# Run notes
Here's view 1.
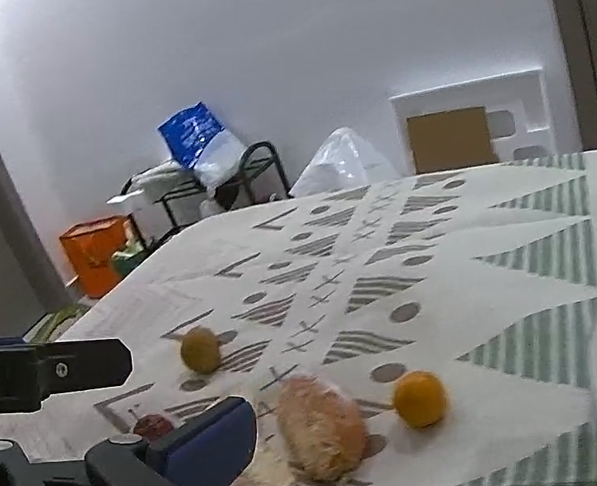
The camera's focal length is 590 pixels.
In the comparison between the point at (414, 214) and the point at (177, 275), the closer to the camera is the point at (414, 214).
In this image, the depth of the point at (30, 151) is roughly 269 centimeters.
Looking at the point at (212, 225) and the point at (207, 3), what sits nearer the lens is the point at (212, 225).
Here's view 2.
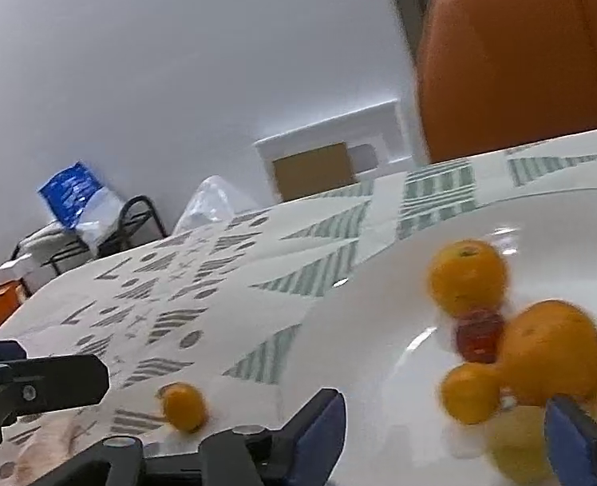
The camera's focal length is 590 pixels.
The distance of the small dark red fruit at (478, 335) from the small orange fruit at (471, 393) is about 4 centimeters.
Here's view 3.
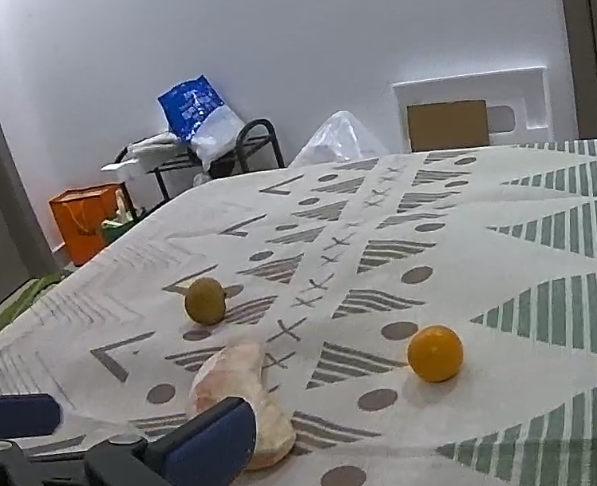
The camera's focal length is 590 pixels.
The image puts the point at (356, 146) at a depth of 170 centimeters.
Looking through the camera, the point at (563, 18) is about 143 centimeters away.
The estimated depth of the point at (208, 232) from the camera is 51 centimeters.
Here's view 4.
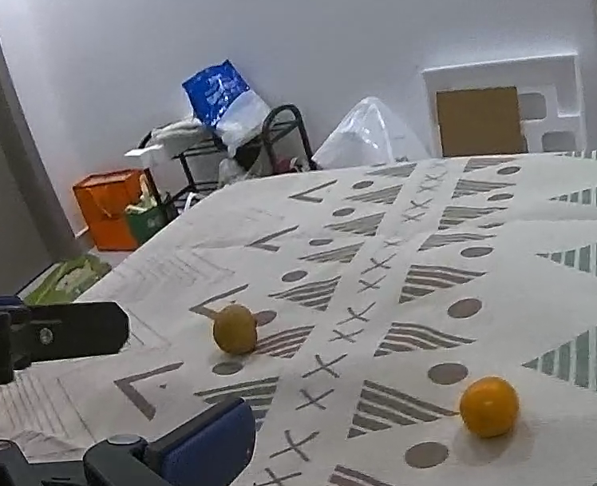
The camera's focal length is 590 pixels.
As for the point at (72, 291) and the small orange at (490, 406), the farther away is the point at (72, 291).
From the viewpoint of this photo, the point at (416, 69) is 171 centimeters away.
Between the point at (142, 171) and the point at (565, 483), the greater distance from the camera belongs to the point at (142, 171).
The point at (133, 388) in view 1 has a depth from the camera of 37 centimeters.
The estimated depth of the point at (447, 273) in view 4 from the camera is 33 centimeters.
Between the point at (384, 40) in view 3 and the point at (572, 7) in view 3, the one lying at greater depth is the point at (384, 40) in view 3.
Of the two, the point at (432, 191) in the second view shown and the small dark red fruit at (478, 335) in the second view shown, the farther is the point at (432, 191) in the second view shown.
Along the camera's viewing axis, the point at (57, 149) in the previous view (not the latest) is 264 centimeters out.
